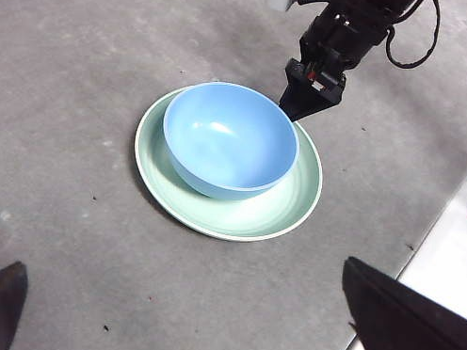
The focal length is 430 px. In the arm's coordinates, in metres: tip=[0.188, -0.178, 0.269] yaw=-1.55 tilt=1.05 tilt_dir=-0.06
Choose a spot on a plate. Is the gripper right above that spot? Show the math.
Plate: at (266, 215)
Where the gripper would land: below the picture
Offset right in the picture ≈ 0.117 m
Offset up in the picture ≈ 0.187 m
Picture right, in the arm's axes = (cos(yaw), sin(yaw)) = (cos(-1.55), sin(-1.55)) = (0.021, -1.000)
Picture up, in the arm's axes = (-sin(yaw), cos(yaw)) = (1.000, 0.021)
Move = offset right * picture right + offset up * picture up = 0.117 * (0.021, -1.000) + 0.187 * (1.000, 0.021) = (0.189, -0.113) m
Goal = tip + move = (0.188, -0.178) + (0.189, -0.113) = (0.377, -0.291) m
Distance to move = sqrt(0.189^2 + (-0.113)^2) = 0.220 m
Lined up (within 0.02 m)? 0.220 >= 0.02, so no
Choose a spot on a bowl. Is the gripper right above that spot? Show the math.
Bowl: at (233, 144)
Where the gripper would land: below the picture
Offset right in the picture ≈ 0.085 m
Offset up in the picture ≈ 0.268 m
Picture right, in the arm's axes = (cos(yaw), sin(yaw)) = (cos(-1.55), sin(-1.55)) = (0.021, -1.000)
Picture up, in the arm's axes = (-sin(yaw), cos(yaw)) = (1.000, 0.021)
Move = offset right * picture right + offset up * picture up = 0.085 * (0.021, -1.000) + 0.268 * (1.000, 0.021) = (0.270, -0.079) m
Goal = tip + move = (0.188, -0.178) + (0.270, -0.079) = (0.458, -0.257) m
Distance to move = sqrt(0.270^2 + (-0.079)^2) = 0.281 m
Lined up (within 0.02 m)? 0.281 >= 0.02, so no
